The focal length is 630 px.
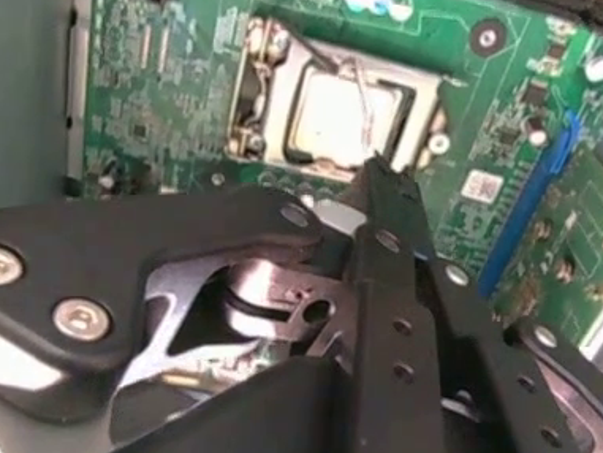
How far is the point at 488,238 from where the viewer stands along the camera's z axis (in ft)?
0.793

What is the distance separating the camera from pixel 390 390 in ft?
0.258

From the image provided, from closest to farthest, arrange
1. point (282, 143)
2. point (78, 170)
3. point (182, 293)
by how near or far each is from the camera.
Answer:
point (182, 293) → point (282, 143) → point (78, 170)

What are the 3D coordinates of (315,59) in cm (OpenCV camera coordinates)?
(0.5, -5.4, 20.3)

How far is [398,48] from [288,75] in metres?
0.037

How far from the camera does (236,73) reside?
0.214 m

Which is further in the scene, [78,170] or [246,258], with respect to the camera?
[78,170]

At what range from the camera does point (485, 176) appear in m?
0.228

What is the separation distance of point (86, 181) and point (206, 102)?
59 mm

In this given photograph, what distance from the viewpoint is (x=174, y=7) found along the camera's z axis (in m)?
0.204

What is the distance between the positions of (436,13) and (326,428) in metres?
0.157

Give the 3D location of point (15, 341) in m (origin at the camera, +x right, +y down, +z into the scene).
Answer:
(-0.030, 0.012, 0.068)

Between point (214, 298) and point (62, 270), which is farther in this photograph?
point (214, 298)

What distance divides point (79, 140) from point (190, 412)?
18.9 cm

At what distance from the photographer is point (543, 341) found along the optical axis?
11.5cm

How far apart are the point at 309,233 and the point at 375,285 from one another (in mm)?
17

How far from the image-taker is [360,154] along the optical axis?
220 millimetres

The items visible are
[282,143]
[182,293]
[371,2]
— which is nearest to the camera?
[182,293]

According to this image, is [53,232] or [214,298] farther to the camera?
[214,298]

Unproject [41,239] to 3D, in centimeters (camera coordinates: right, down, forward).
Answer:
(-3.3, 0.2, 8.2)

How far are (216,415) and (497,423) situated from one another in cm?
4.0

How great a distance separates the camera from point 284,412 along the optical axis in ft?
0.260

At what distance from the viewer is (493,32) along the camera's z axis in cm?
20.0
